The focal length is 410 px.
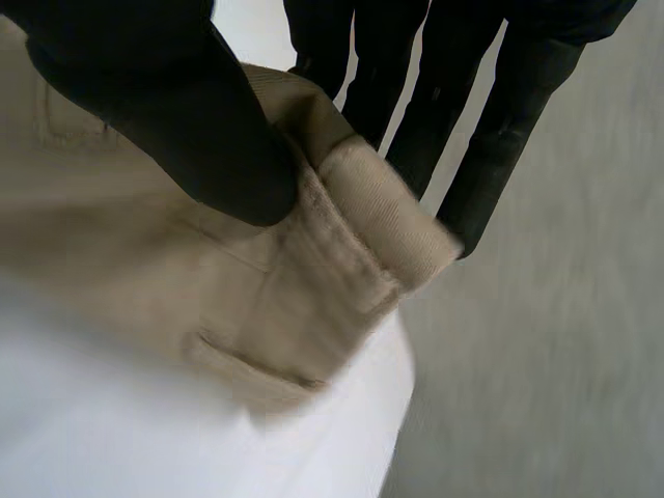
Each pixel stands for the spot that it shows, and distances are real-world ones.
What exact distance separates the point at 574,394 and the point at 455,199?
62.1cm

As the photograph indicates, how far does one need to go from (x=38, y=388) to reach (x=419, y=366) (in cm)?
59.1

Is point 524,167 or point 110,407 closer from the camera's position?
point 110,407

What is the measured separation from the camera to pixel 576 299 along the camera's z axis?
56.8cm

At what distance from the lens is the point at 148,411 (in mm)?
228

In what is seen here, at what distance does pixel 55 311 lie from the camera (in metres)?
0.197

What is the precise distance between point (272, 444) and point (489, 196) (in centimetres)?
26.8

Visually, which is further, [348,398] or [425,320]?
[425,320]

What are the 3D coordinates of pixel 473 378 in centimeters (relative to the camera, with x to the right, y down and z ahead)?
(23.3, 21.2, 65.2)

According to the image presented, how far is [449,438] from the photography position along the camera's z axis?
0.693 metres

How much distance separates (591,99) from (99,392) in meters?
0.598

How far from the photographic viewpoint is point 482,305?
619 millimetres

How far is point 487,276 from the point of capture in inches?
23.92

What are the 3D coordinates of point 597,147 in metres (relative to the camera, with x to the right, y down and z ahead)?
(0.343, -0.125, 0.518)

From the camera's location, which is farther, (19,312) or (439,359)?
(439,359)

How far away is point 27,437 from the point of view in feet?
0.575

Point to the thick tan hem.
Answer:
(353, 218)

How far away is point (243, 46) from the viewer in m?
0.427
